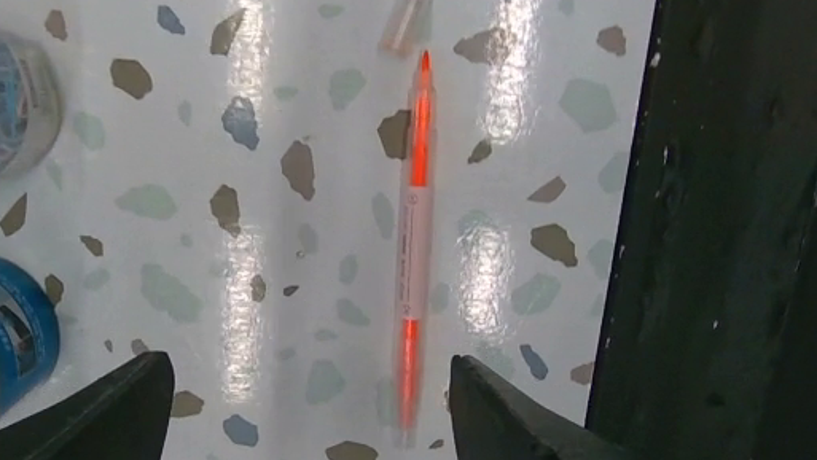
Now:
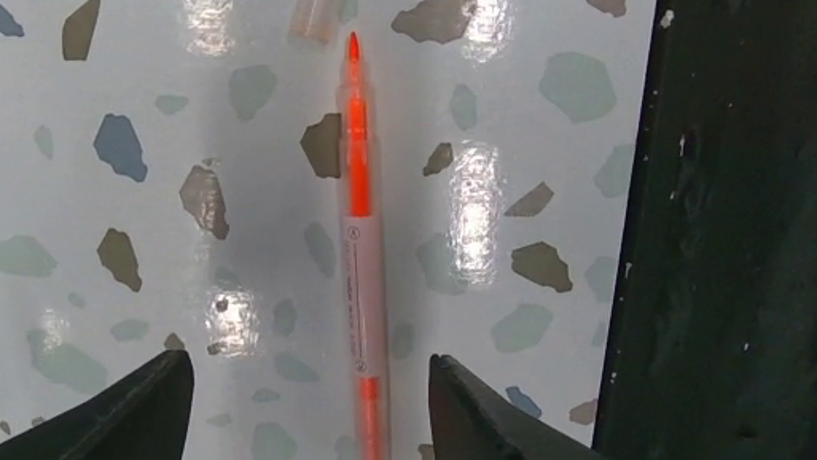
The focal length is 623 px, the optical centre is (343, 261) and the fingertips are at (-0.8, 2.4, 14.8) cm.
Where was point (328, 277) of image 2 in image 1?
[386, 239]
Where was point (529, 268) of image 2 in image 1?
[544, 244]
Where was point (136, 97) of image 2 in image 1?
[259, 85]
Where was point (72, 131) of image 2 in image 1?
[207, 107]
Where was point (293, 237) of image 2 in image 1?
[363, 204]
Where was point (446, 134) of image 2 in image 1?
[487, 132]
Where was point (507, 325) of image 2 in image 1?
[524, 291]
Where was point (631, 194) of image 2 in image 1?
[625, 192]
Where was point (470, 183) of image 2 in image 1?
[503, 172]
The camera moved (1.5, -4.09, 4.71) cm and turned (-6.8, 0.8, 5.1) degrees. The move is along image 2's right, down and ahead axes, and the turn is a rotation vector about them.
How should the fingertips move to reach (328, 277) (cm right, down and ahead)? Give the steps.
In image 1: (386, 239)
Lens distortion: small
Corrected for the turn = (386, 239) rotated by (6.8, -0.8, -5.1) degrees = (372, 161)
Parallax in y = 161 − 277 = -116 px
Pixels from centre = 161 − 261 = -100 px
Depth = (focal length × move down − pixels from centre × move ahead) ÷ parallax = (623 × (-4.09) − (-100) × 4.71) ÷ (-116) = (-2548.07 − (-471)) ÷ (-116) = -2077.07 ÷ (-116) = 17.9 cm
Right of the camera = (x − centre x) × depth ÷ focal length = (328 − 343) × 17.9 ÷ 623 = -0.4 cm
Down from the camera = (y − centre y) × depth ÷ focal length = (277 − 261) × 17.9 ÷ 623 = 0.5 cm
From the fingertips = (right, down, depth) − fingertips = (-0.4, 0.5, 17.9) − (-0.8, 2.4, 14.8) = (0.4, -1.9, 3.1) cm
Would closing now pinch that exact spot? no
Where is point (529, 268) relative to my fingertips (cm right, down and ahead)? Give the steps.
In image 1: (544, 244)
Lens distortion: small
Corrected for the turn = (544, 244) rotated by (6.8, -0.8, -5.1) degrees = (531, 152)
Parallax in y = 152 − 268 = -116 px
Pixels from centre = 152 − 261 = -109 px
Depth = (focal length × move down − pixels from centre × move ahead) ÷ parallax = (623 × (-4.09) − (-109) × 4.71) ÷ (-116) = (-2548.07 − (-513.39)) ÷ (-116) = -2034.68 ÷ (-116) = 17.5 cm
Right of the camera = (x − centre x) × depth ÷ focal length = (529 − 343) × 17.5 ÷ 623 = 5.2 cm
Down from the camera = (y − centre y) × depth ÷ focal length = (268 − 261) × 17.5 ÷ 623 = 0.2 cm
From the fingertips = (right, down, depth) − fingertips = (5.2, 0.2, 17.5) − (-0.8, 2.4, 14.8) = (6.0, -2.2, 2.7) cm
Would closing now pinch that exact spot? no
